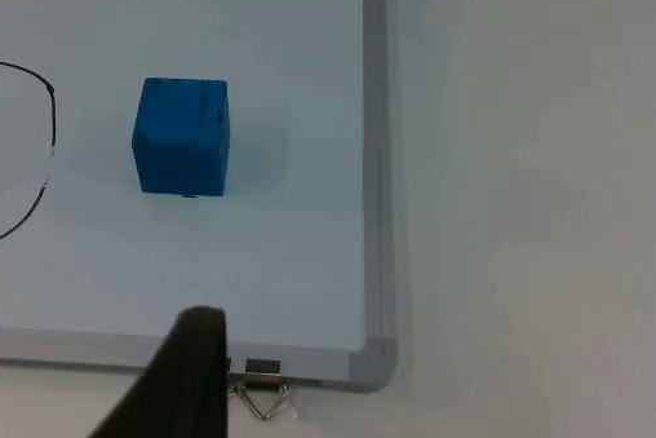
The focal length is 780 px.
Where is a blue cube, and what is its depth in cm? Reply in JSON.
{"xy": [181, 124], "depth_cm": 44.1}
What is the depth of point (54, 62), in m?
0.551
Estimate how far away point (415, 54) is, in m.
0.558
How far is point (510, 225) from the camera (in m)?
0.464
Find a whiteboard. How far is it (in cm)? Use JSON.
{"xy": [7, 36], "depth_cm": 57.0}
